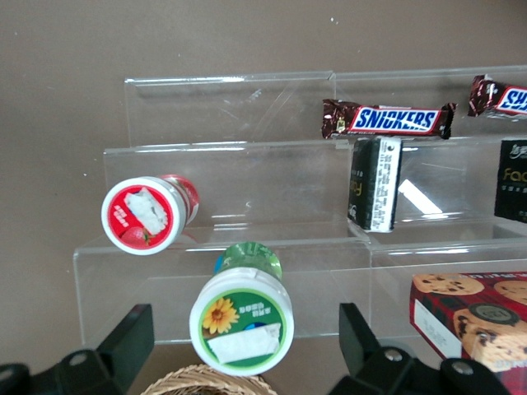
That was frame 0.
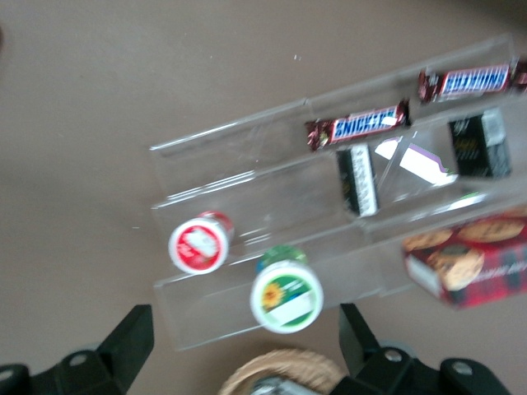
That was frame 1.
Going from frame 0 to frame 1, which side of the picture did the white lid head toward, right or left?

right

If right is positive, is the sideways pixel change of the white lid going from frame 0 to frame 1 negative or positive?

positive

